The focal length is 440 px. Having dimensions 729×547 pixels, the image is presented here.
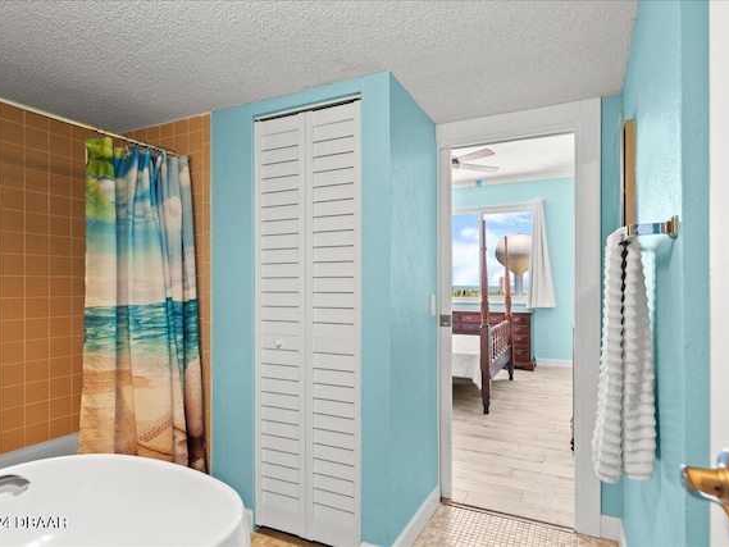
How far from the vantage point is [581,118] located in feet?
7.56

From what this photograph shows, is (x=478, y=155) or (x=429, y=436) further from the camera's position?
(x=478, y=155)

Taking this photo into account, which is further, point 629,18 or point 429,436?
point 429,436

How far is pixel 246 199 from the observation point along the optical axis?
7.85 feet

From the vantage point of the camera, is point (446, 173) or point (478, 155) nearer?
point (446, 173)

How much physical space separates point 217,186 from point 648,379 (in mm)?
2213

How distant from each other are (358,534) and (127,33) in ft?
7.65

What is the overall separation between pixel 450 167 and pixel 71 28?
6.35 ft

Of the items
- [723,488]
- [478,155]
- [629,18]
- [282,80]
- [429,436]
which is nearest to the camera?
[723,488]

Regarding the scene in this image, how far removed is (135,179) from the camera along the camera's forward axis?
2.30 m

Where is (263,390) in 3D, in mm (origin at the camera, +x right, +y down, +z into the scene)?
(-536, 618, 2351)

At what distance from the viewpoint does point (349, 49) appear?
1.82 metres

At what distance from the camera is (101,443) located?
6.85 ft

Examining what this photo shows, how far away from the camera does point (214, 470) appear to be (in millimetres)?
2486

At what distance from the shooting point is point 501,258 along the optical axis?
20.6 ft

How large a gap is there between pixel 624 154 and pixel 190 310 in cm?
226

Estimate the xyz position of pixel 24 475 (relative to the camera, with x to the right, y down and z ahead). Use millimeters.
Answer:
(-977, 582, 1291)

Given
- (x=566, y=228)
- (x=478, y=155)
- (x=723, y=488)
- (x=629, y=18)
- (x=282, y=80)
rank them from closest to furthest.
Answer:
1. (x=723, y=488)
2. (x=629, y=18)
3. (x=282, y=80)
4. (x=478, y=155)
5. (x=566, y=228)

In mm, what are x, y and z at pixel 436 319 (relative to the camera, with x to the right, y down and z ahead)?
(429, 275, 2620)

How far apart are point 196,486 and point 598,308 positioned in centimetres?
201

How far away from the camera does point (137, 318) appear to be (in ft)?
7.49

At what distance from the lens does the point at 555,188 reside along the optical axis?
5.96 metres

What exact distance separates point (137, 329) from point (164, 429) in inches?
21.5
